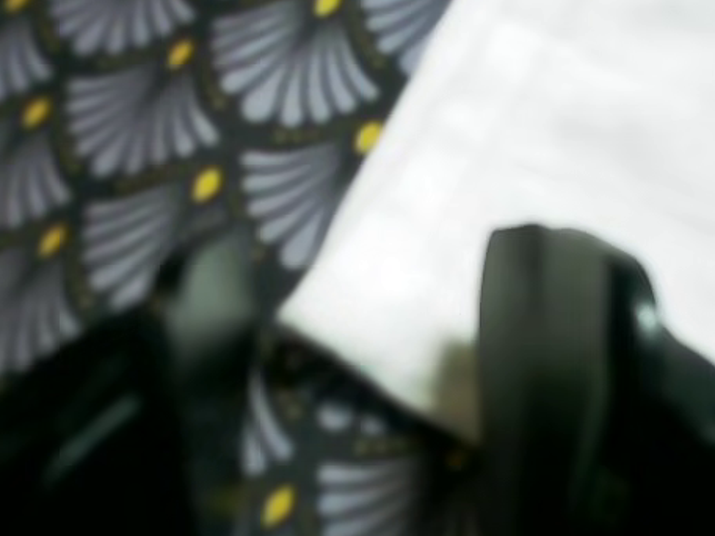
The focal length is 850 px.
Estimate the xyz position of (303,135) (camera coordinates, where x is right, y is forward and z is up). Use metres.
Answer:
(-0.009, 0.147, 0.022)

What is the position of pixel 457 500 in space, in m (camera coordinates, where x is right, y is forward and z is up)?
(0.014, 0.120, -0.034)

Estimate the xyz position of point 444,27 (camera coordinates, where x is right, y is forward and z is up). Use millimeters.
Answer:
(15, 150, 41)

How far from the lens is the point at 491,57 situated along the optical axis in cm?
14.7

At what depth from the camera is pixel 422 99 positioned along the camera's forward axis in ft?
0.478

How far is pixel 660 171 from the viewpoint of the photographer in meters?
0.135

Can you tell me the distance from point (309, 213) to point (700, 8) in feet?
0.242

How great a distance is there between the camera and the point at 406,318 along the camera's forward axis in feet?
0.428

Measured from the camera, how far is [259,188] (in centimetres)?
14.4

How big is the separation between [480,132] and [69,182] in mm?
71

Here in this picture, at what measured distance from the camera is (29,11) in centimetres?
16.6

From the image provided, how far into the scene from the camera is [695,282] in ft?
0.417

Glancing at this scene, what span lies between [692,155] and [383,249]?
5.1cm

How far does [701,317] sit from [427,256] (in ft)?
0.138

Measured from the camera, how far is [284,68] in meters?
0.152

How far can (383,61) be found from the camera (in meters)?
0.150

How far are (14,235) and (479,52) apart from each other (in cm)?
8.5

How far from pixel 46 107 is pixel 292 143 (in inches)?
1.84
